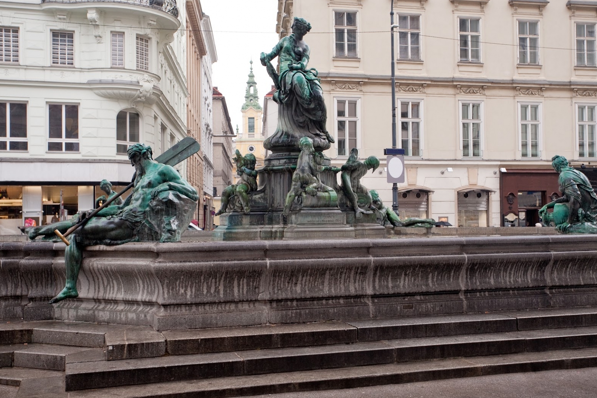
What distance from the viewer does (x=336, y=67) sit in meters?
30.5

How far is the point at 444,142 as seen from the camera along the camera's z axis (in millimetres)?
31309

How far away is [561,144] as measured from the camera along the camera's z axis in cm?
3245

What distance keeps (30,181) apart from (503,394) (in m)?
25.6

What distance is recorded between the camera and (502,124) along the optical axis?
105ft

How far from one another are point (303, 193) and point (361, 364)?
3817 millimetres

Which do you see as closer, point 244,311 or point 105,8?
point 244,311

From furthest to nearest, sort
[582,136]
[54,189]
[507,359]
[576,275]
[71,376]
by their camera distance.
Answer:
[582,136], [54,189], [576,275], [507,359], [71,376]

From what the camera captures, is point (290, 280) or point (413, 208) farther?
point (413, 208)

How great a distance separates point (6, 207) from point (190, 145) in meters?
22.6

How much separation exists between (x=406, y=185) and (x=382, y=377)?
25811 mm

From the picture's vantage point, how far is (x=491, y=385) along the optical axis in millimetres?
5279

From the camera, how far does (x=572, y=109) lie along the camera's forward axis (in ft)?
107

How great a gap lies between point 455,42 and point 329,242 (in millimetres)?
27868

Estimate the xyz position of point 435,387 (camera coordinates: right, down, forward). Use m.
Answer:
(1.12, 1.55, 5.22)

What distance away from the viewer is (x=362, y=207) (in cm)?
988

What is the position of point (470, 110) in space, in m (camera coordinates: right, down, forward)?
(8.62, -4.45, 31.93)

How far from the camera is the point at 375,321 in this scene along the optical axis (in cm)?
618

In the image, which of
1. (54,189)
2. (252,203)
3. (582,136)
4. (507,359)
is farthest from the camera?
(582,136)

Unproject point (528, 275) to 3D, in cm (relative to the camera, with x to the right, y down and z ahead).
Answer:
(253, 84, 699)

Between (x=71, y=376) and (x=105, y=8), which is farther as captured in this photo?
(x=105, y=8)

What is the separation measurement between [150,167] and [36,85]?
23.2 m

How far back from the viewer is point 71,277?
20.7 ft
